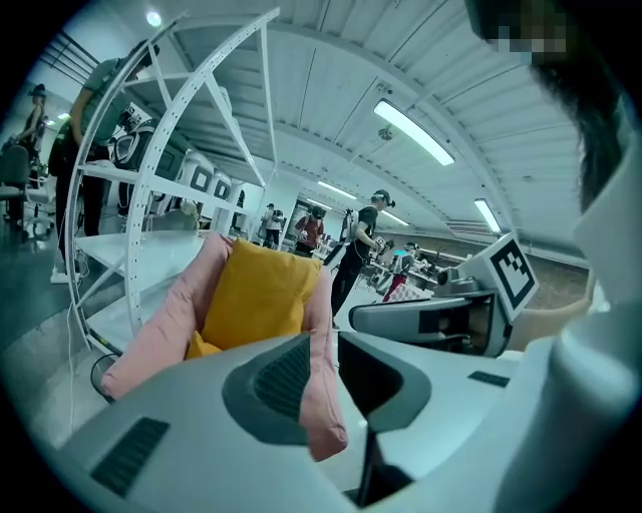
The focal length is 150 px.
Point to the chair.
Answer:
(162, 337)

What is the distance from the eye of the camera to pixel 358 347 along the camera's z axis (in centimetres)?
7.9

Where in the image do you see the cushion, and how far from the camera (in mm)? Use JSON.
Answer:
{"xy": [255, 296], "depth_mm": 499}

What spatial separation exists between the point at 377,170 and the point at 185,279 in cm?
346.5

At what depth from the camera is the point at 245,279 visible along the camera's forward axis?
51.4 centimetres

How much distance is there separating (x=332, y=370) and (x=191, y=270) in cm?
65.9

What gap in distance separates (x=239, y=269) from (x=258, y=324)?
0.704ft

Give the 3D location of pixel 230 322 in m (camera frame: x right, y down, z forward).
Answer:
(-0.317, 0.222, 0.445)

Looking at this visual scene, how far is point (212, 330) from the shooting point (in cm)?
42.3

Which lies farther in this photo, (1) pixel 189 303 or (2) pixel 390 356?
(1) pixel 189 303

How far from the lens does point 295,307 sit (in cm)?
53.7

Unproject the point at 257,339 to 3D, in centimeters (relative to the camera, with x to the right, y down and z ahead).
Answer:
(-21.9, 27.3, 44.3)

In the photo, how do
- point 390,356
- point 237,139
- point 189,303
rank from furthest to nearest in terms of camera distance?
point 237,139 > point 189,303 > point 390,356

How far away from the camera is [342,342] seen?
0.094 meters

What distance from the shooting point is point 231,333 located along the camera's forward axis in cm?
43.3

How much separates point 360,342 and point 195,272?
671 millimetres

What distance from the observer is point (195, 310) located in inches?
18.04

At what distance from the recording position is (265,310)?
48.8cm

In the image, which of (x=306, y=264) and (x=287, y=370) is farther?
(x=306, y=264)
